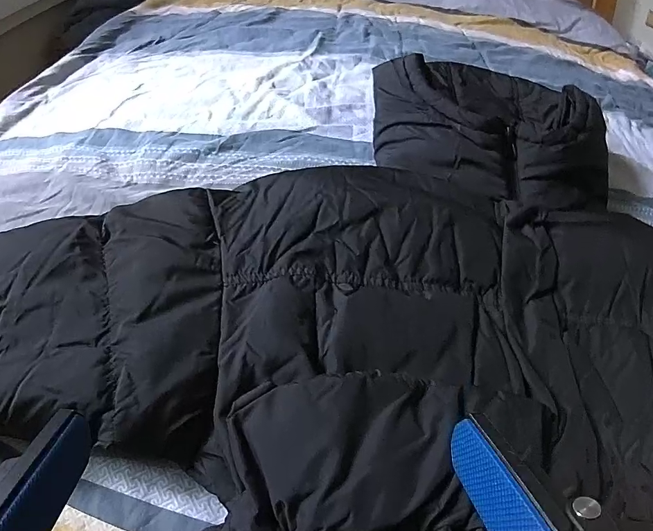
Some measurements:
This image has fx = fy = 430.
Query: Give a pixel on the striped bed, and its distance along the optical axis in m.
Result: [193, 96], 0.58 m
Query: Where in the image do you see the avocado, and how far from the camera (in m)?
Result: The camera can't see the avocado from here.
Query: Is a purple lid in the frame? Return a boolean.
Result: False
Query: Give a pixel on a black puffer jacket, and its distance along the optical axis in m.
Result: [367, 318], 0.28 m
